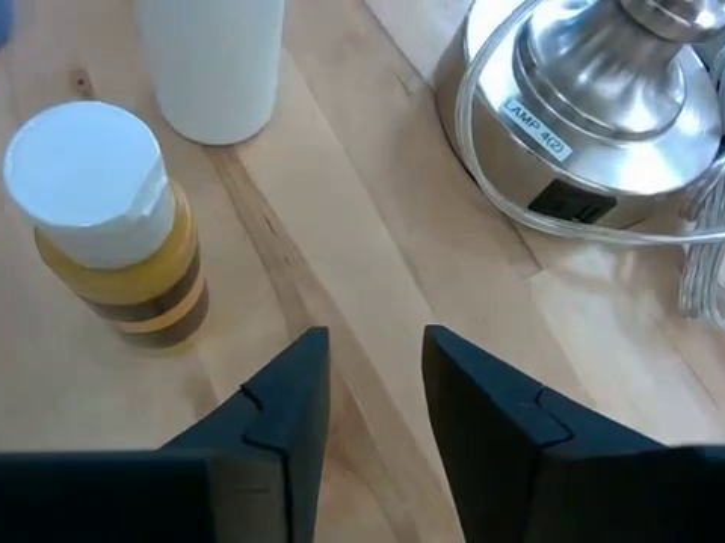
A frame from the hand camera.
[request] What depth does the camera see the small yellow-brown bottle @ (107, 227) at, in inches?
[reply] 3.3
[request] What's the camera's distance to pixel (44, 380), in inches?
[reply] 6.3
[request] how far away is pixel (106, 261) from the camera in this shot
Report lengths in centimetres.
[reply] 9.6
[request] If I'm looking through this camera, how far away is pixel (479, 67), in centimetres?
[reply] 18.8
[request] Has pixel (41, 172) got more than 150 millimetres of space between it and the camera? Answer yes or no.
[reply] no
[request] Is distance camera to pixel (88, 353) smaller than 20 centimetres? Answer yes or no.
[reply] yes
